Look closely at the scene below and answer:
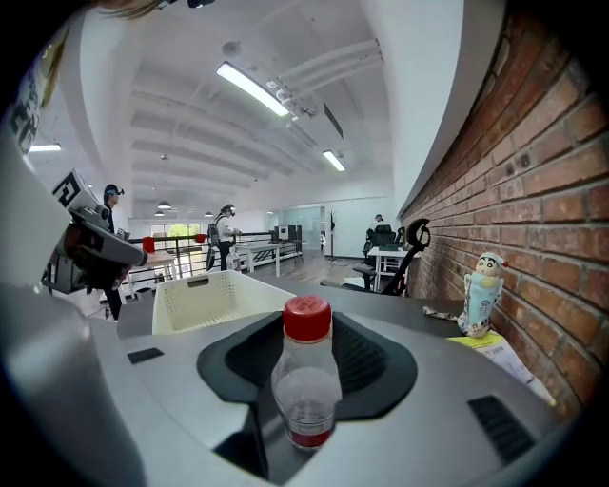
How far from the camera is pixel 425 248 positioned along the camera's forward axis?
1.150m

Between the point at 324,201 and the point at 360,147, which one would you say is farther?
the point at 324,201

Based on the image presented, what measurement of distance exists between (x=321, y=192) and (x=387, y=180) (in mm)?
2396

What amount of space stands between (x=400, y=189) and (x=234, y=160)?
16.788 ft

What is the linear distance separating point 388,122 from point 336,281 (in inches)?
132.85

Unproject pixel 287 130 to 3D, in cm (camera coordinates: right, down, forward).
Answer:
(-45.2, -272.4, 296.8)

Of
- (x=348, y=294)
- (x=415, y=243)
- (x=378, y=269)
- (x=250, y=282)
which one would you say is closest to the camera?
(x=250, y=282)

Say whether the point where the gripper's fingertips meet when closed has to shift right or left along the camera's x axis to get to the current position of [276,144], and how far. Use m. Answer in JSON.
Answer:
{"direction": "left", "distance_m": 0.791}

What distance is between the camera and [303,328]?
0.295ft

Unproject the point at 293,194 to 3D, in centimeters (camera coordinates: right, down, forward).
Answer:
(-54.2, -203.0, 586.4)

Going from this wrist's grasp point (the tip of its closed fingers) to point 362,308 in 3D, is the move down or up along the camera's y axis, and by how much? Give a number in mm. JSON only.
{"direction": "down", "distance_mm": 182}

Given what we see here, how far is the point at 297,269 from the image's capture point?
3.896 meters

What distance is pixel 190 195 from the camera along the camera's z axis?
16.610 ft

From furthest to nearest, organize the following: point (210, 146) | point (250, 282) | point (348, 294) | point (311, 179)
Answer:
point (311, 179), point (210, 146), point (348, 294), point (250, 282)

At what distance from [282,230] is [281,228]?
0.066m

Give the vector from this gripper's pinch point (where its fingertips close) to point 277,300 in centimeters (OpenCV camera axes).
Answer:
(-6.3, 8.5, 22.1)

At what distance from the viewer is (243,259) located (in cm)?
425.4

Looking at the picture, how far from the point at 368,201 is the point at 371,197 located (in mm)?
156

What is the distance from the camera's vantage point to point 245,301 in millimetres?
438

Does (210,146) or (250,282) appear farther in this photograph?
(210,146)

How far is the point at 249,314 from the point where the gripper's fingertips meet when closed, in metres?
0.406

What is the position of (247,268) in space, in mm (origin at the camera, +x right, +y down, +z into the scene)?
(-1654, 737, 3865)

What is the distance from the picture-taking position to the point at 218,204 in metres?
5.638

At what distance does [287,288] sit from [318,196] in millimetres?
5124

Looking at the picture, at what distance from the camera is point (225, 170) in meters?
4.783

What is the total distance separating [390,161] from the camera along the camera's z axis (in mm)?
3541
